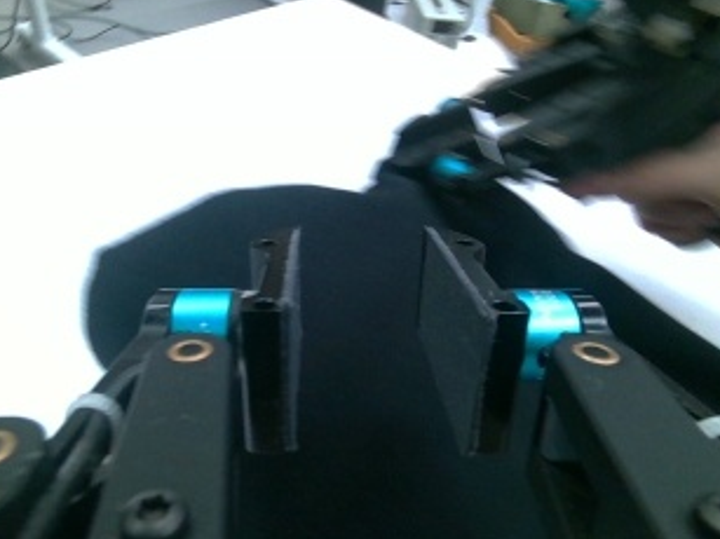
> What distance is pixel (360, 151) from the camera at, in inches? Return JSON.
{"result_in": 13}
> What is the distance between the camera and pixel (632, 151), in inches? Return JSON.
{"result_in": 8}
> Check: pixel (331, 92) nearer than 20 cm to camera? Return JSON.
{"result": false}
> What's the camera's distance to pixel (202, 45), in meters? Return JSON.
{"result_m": 0.41}
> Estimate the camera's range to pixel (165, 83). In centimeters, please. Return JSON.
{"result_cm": 36}
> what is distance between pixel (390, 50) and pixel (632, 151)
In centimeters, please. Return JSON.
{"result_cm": 30}
